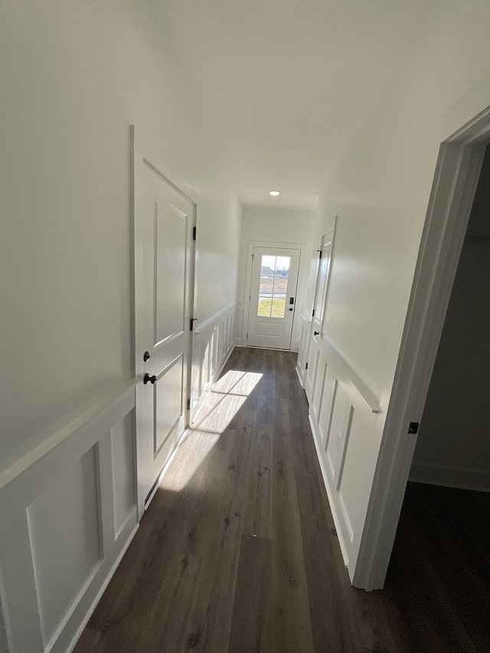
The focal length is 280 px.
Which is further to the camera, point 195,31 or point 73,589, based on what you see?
point 195,31

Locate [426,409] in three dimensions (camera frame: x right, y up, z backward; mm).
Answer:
(1305, -596, -1983)

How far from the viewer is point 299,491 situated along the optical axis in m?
1.94

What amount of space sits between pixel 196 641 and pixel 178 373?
54.6 inches

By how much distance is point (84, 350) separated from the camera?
1.01 metres

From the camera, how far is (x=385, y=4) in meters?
1.09

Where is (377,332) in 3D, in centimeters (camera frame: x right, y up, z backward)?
(66, -3, -138)

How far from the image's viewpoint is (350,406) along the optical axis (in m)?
1.65

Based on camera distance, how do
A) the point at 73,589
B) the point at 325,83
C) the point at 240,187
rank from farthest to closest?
the point at 240,187 → the point at 325,83 → the point at 73,589

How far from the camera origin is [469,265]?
1.76 m

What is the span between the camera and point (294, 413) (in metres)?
3.01

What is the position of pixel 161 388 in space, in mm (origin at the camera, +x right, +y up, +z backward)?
(-539, -399, -1769)

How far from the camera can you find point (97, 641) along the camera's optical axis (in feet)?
3.52

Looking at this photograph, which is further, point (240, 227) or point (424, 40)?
point (240, 227)

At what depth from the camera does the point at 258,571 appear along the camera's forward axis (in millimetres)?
1386

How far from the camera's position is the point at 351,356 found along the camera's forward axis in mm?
1778

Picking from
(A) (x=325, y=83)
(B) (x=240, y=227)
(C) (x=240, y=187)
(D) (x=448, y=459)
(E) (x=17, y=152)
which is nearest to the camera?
(E) (x=17, y=152)

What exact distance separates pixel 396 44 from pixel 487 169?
734 millimetres

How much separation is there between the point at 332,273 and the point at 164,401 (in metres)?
1.84

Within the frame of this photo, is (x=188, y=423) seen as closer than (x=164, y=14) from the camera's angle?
No

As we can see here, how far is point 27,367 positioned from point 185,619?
125 centimetres

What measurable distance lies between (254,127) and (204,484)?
2.74m

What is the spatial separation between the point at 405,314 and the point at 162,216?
1.32 meters
